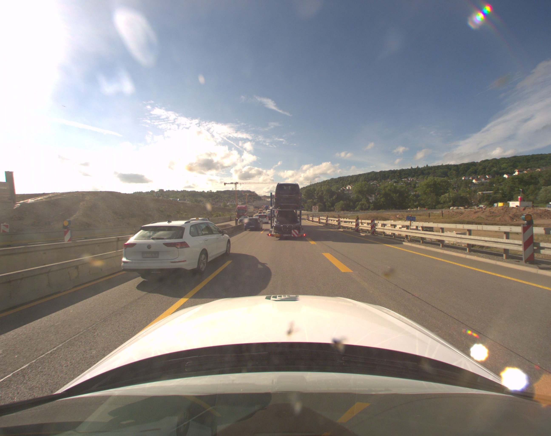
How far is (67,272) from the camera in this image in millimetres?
4527

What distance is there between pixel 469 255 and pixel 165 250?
9.71 meters

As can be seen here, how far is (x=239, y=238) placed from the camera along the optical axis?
15138 mm

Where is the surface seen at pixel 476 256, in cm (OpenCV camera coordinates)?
(706, 139, 738)

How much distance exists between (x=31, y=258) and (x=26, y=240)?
11060 mm

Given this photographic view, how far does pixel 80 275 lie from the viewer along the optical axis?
4.82 metres

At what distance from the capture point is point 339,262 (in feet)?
22.3

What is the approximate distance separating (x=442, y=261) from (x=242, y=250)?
7709 mm

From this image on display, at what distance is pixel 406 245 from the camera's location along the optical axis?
10.4 m

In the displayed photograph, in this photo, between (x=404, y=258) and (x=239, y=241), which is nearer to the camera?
(x=404, y=258)

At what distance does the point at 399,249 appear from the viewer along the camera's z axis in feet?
30.9

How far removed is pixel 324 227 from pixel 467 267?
20.0 metres

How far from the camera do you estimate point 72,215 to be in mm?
20063

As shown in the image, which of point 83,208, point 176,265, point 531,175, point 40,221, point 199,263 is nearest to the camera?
point 176,265

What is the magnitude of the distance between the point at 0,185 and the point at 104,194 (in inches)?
339

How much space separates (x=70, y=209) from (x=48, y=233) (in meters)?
9.75

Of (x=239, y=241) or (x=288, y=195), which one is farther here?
(x=288, y=195)

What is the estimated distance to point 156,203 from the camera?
1484 inches

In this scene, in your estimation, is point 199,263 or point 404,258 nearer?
point 199,263

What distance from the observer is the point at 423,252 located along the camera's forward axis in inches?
339

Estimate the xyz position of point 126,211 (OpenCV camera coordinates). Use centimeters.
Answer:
(-2018, -66, 2728)

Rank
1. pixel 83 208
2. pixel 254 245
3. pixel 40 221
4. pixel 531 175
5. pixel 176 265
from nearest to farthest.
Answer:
pixel 176 265
pixel 531 175
pixel 254 245
pixel 40 221
pixel 83 208

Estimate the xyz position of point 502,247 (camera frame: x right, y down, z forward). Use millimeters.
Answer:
(7185, 962, 6626)
